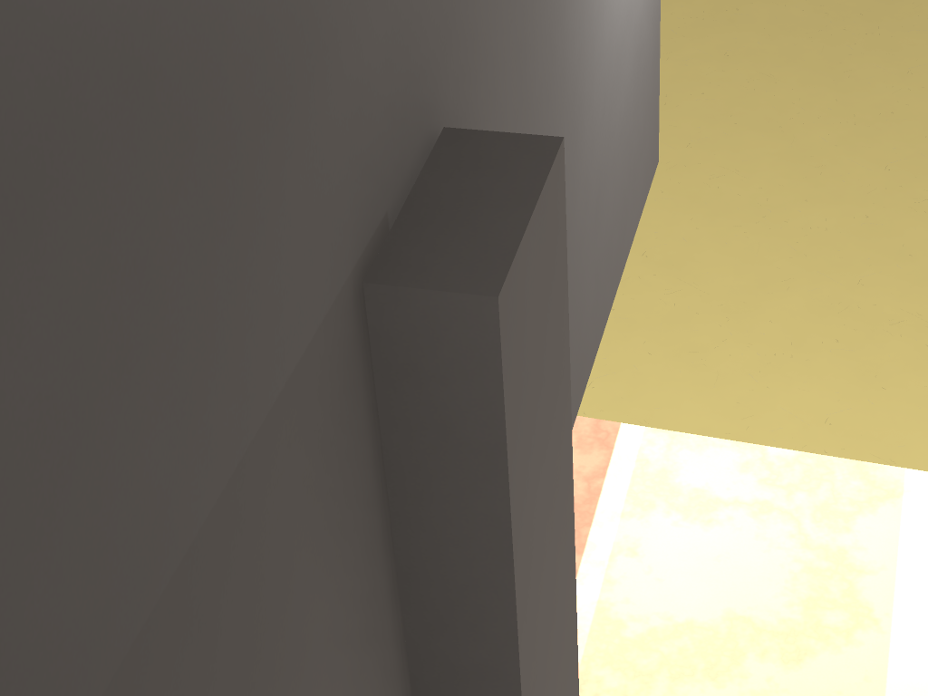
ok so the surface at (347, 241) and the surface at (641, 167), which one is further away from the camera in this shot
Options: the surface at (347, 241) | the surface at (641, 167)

the surface at (641, 167)

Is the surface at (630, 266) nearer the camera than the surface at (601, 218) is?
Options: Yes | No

No

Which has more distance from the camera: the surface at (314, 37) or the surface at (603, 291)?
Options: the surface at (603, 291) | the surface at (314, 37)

the surface at (603, 291)

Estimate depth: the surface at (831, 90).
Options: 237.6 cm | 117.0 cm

237.6 cm

